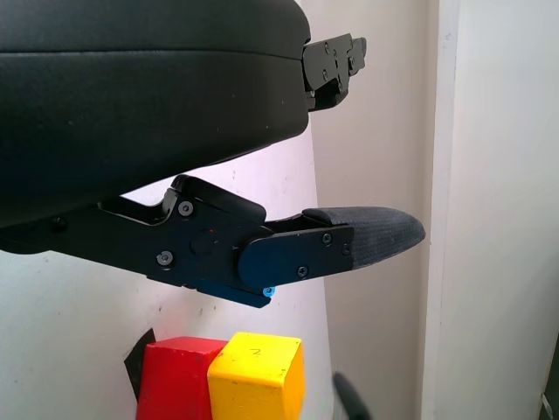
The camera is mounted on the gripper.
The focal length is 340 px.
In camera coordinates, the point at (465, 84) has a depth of 60.1 centimetres.
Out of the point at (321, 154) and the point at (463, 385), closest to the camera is the point at (321, 154).
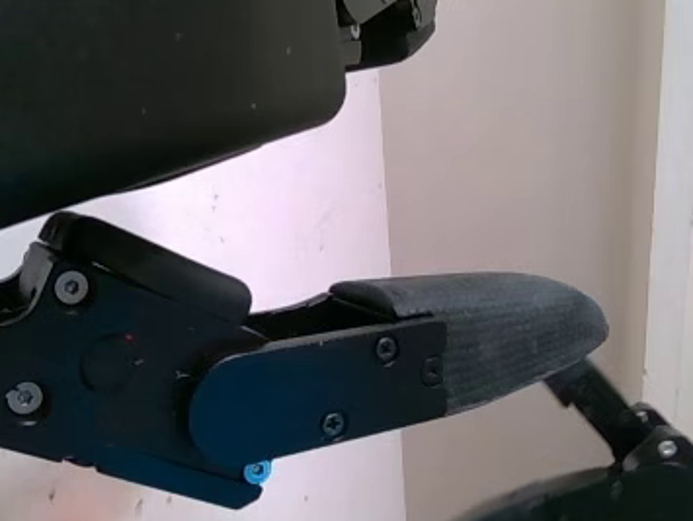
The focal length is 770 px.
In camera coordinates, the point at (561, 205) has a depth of 57.0 centimetres.
